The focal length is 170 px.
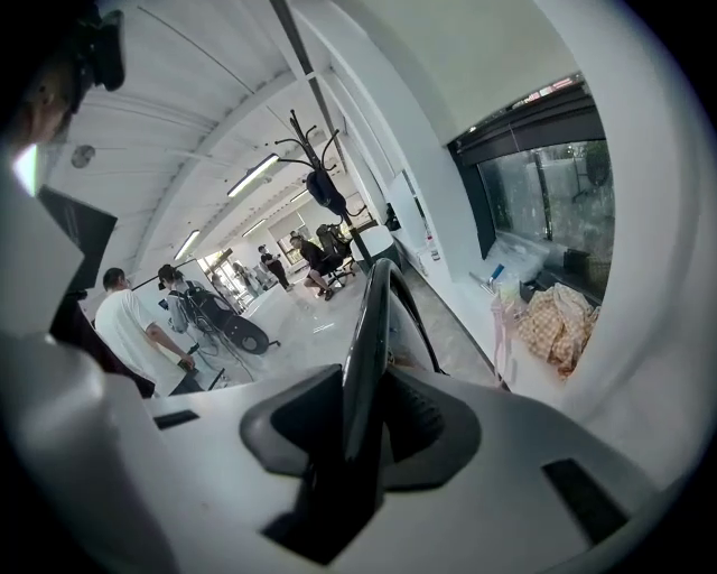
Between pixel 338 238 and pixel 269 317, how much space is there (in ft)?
6.88

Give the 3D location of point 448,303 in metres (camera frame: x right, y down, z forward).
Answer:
(0.703, 0.155, 1.242)

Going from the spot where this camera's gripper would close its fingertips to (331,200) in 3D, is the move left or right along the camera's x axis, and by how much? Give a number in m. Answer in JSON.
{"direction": "left", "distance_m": 0.150}

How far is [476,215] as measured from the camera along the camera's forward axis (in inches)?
30.72

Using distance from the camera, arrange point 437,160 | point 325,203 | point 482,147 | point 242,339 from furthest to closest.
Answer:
point 242,339 → point 325,203 → point 437,160 → point 482,147

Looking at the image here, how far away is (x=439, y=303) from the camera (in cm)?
150.6

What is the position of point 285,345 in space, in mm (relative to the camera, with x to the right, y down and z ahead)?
(-1074, 898, 2250)

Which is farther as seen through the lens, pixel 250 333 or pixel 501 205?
pixel 250 333

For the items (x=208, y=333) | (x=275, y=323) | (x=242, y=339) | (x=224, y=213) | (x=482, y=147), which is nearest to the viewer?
(x=482, y=147)

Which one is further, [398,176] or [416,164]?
[398,176]

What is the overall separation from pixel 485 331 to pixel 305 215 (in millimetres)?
4741

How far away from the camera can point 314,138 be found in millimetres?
2799

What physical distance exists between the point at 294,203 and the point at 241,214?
1.50 meters

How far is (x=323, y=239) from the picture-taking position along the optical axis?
3242 millimetres

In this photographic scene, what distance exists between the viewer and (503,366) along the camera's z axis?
0.60 m

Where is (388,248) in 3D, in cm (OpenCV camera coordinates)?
(35.5, -44.0, 206.3)

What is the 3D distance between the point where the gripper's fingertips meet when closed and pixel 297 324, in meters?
2.83

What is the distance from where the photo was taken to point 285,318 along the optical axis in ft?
10.39

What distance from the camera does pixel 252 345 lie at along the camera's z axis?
1402 millimetres

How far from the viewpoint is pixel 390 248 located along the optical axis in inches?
81.96

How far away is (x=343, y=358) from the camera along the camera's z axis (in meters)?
1.51

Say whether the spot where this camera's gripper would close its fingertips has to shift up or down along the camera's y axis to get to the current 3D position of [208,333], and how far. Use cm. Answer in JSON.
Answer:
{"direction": "down", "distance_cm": 37.2}

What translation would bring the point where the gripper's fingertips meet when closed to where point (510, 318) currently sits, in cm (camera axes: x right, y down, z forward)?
(54.5, 7.3, 37.5)

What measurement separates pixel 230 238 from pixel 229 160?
2.83 meters

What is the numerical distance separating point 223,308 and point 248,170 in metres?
2.52

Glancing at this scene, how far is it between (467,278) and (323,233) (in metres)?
2.85

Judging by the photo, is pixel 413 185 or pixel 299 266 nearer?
pixel 413 185
